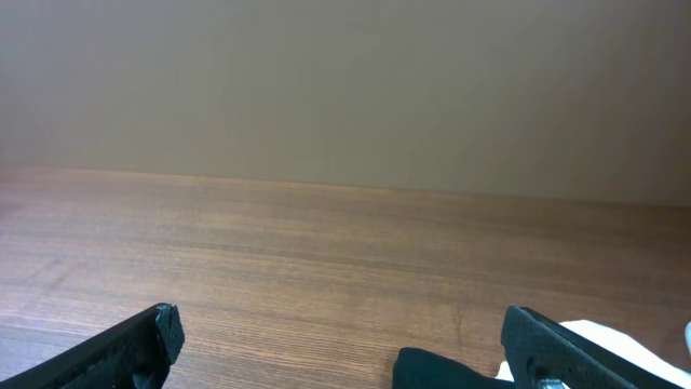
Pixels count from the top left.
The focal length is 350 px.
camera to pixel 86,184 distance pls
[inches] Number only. 25.2
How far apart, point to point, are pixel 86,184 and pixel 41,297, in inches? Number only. 13.2
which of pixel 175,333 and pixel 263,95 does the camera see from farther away pixel 263,95
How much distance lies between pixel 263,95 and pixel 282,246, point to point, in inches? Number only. 10.6
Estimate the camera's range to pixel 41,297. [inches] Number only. 14.6
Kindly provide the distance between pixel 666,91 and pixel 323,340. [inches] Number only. 23.2
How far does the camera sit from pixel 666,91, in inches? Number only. 19.7
